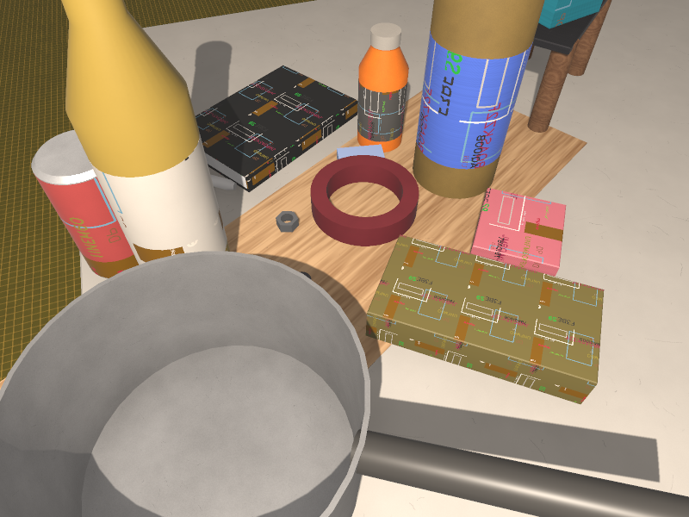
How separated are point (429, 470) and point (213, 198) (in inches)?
10.08

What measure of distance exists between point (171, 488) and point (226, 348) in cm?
11.0

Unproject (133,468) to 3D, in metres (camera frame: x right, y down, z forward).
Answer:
(-0.146, 0.146, 0.362)

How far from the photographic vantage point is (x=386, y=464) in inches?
10.02

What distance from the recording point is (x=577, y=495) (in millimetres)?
228

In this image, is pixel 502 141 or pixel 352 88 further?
pixel 352 88

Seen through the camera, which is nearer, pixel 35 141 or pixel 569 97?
pixel 569 97

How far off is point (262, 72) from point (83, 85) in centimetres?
42.8

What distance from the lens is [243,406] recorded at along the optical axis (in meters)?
0.391

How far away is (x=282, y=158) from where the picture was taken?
563 mm

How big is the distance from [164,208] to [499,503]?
0.275 m

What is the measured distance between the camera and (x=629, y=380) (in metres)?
0.409

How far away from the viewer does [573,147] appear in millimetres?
595

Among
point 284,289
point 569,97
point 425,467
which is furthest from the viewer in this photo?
point 569,97

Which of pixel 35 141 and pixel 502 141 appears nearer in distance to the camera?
pixel 502 141

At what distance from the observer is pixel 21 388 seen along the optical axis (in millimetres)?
293

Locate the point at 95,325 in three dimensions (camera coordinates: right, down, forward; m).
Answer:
(-0.162, 0.043, 0.337)

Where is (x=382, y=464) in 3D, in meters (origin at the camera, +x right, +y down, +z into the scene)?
(0.019, 0.101, 0.255)

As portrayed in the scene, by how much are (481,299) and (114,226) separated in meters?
0.303

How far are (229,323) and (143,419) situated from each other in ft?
0.304

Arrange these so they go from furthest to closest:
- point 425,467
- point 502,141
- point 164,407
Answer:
1. point 502,141
2. point 164,407
3. point 425,467

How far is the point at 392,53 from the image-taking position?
512 millimetres

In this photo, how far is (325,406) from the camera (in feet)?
1.282
